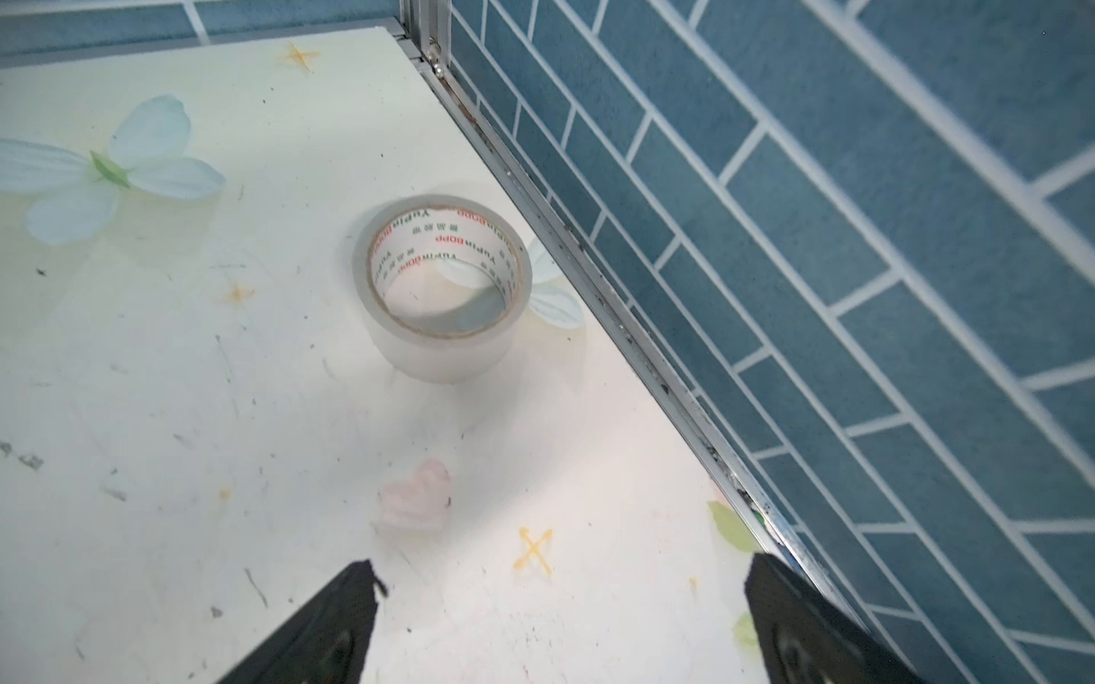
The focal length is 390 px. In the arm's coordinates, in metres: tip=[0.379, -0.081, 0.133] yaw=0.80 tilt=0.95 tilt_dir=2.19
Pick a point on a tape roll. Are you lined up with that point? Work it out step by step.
Tape roll: at (444, 284)
Spot straight below the gripper: (496, 564)
Error right in the picture ≈ -0.047 m
Error up in the picture ≈ 0.156 m
Picture right, in the arm's axes = (cos(yaw), sin(yaw)) = (cos(0.80), sin(0.80)) = (0.697, 0.717)
Picture up, in the arm's axes = (-sin(yaw), cos(yaw)) = (-0.717, 0.697)
Move = error right * picture right + error up * picture up = -0.047 * (0.697, 0.717) + 0.156 * (-0.717, 0.697) = (-0.145, 0.075) m
Target = tip + move = (0.379, -0.081) + (-0.145, 0.075) = (0.234, -0.006) m
Distance to move = sqrt((-0.145)^2 + 0.075^2) = 0.163 m
Lined up (within 0.02 m)? 0.163 >= 0.02, so no
